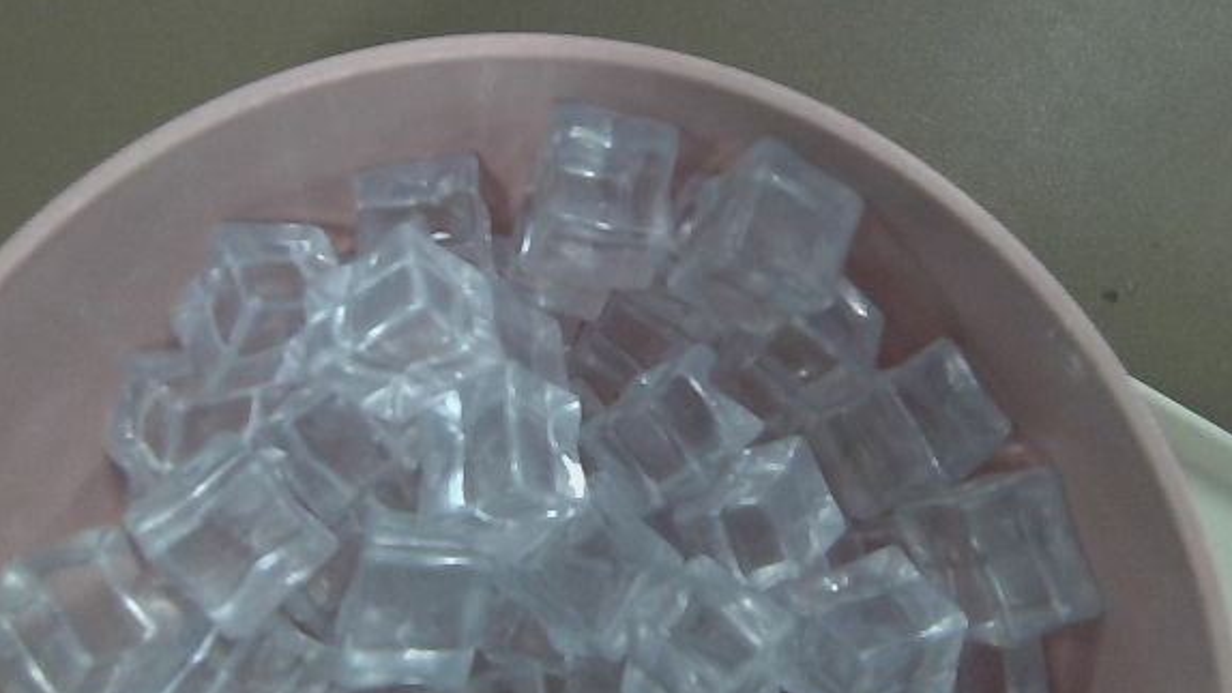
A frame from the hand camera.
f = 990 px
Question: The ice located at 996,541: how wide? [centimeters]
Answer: approx. 2.4 centimeters

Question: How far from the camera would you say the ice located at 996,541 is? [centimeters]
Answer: approx. 16.2 centimeters

